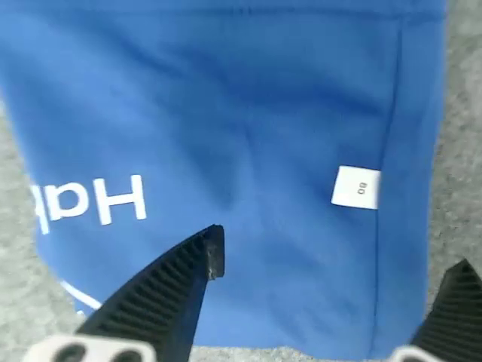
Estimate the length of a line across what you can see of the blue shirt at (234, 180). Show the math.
True span: about 17.1 cm
Endpoints: (33, 180), (430, 180)
Apparent span = 430 - 33 = 397 px
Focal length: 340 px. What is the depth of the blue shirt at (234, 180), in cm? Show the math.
Distance = focal length * true span / apparent span = 340 * 17.1 / 397 = 14.6 cm
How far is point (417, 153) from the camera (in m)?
0.135
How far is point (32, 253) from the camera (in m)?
0.179
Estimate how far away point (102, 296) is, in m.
0.164
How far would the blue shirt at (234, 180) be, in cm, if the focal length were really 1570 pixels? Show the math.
Distance = focal length * true span / apparent span = 1570 * 17.1 / 397 = 67.6 cm
